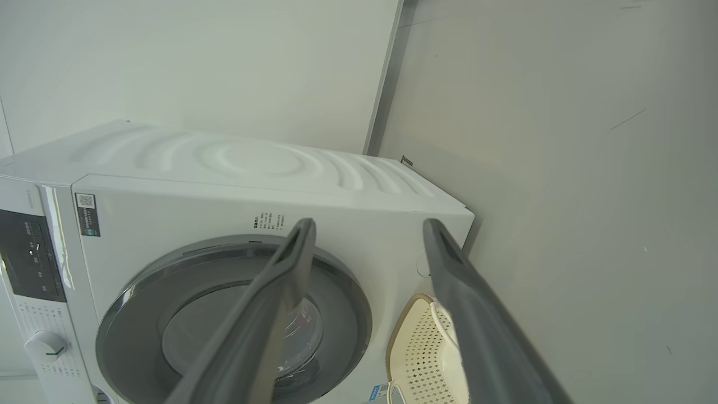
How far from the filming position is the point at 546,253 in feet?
1.53

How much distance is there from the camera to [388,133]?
44.48 inches

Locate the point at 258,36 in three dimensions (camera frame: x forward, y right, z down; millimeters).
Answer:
(854, -318, -591)

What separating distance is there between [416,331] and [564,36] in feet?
2.15

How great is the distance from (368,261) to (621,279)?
391 mm

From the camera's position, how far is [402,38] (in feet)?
3.38

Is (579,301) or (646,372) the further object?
(579,301)

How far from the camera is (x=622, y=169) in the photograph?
367 millimetres

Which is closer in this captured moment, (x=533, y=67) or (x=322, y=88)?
(x=533, y=67)

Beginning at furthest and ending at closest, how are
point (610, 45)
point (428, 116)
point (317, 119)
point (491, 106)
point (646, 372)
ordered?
point (317, 119), point (428, 116), point (491, 106), point (610, 45), point (646, 372)

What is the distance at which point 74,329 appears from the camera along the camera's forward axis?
17.34 inches

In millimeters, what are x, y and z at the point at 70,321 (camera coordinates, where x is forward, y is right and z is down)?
(434, -481, 166)

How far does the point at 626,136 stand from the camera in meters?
0.37

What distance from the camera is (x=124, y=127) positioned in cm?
63.9

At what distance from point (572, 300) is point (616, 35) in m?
0.40

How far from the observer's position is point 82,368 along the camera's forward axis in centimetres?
47.2

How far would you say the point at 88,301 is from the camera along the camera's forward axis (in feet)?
1.41

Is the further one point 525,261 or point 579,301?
point 525,261

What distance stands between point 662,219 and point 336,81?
937 millimetres

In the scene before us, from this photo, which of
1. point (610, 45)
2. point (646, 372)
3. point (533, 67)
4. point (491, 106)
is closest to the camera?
point (646, 372)

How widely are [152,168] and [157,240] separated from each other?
0.13 metres

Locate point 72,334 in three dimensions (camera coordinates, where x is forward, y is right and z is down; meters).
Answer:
(0.443, -0.489, 0.192)

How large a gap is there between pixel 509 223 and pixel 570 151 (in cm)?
16.5
